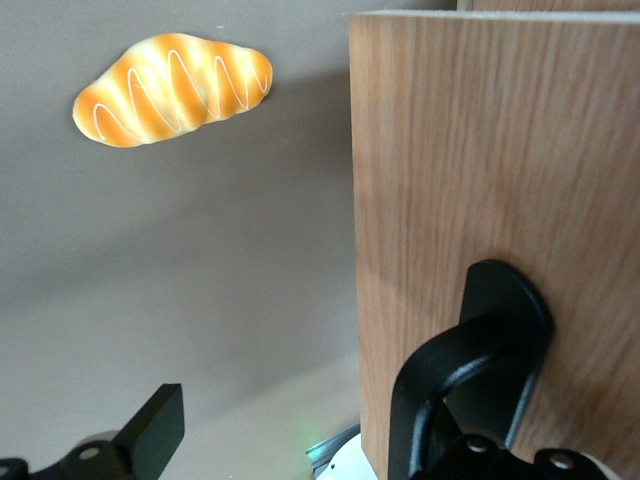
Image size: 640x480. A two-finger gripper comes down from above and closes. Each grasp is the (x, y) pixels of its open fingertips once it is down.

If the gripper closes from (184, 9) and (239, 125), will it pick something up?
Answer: Yes

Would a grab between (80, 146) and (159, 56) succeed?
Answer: No

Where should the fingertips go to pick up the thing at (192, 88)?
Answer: [[145, 17], [198, 139]]

